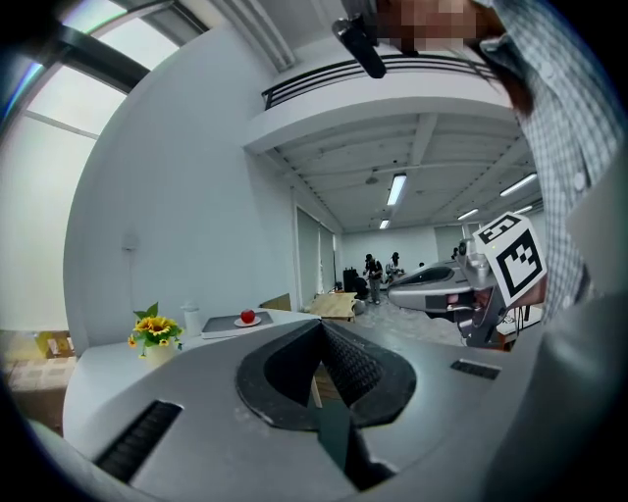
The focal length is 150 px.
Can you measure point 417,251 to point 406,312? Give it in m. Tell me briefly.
From point 417,251 to point 406,312 it is 2.18m.
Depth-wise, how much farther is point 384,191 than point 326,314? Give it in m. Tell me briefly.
Behind point 326,314, at a greater camera distance, sits point 384,191, by 1.15m.
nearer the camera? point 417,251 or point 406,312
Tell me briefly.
Measured from the camera, the closer of point 417,251 and point 406,312 is point 406,312.
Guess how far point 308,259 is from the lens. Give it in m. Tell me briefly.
Point 308,259 is at a depth of 3.18m.
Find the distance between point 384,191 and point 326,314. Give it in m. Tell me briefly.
The estimated distance from point 326,314 to point 384,191 is 2.69m.
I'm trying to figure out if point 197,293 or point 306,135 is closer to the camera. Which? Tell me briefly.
Of point 197,293 and point 306,135, the lower depth value goes to point 197,293.
